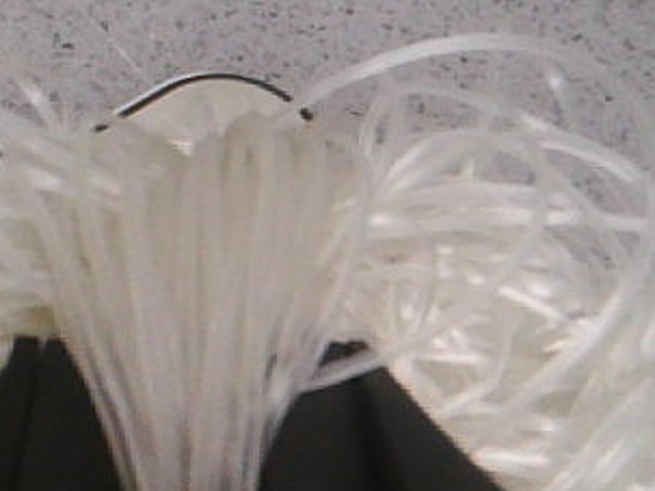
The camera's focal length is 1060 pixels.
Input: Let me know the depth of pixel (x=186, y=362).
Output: 10.0 cm
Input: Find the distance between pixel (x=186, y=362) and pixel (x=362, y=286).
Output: 2.5 cm
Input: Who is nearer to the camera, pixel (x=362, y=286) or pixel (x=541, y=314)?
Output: pixel (x=362, y=286)
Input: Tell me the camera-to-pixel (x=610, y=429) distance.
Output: 14.7 cm
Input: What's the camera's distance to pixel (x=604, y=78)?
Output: 28.0 cm
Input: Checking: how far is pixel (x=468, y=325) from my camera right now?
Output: 13.4 cm
